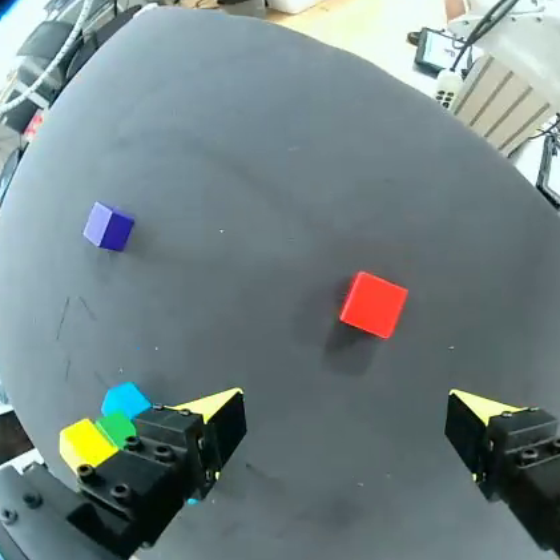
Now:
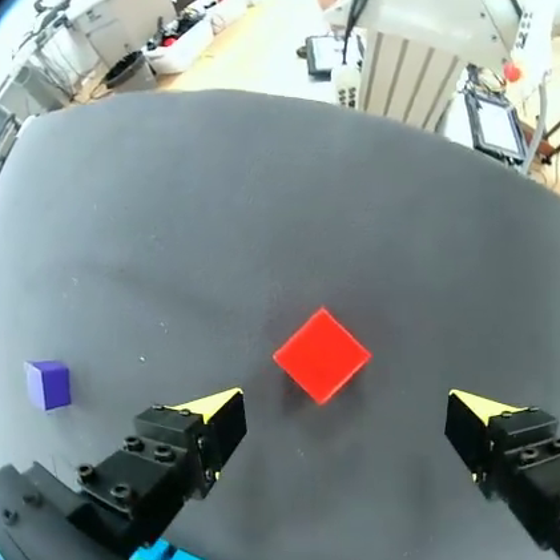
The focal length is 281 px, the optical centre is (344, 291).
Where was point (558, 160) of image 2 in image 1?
out of view
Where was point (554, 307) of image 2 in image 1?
[548, 324]
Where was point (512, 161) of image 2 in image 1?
out of view
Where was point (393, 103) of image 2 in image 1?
[480, 119]
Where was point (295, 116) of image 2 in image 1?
[411, 103]
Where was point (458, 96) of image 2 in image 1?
[539, 136]
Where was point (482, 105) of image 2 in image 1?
[557, 153]
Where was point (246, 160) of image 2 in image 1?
[365, 119]
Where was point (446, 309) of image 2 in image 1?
[470, 282]
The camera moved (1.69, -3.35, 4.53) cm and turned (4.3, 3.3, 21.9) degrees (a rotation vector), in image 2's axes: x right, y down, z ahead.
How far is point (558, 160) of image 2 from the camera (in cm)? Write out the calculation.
Same point in image 1: out of view, so can't triangulate
Estimated depth ≈ 96.6 cm
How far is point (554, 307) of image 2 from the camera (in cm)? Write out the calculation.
Same point in image 1: (548, 324)
Lens distortion: too large to triangulate
Estimated depth ≈ 15.3 cm
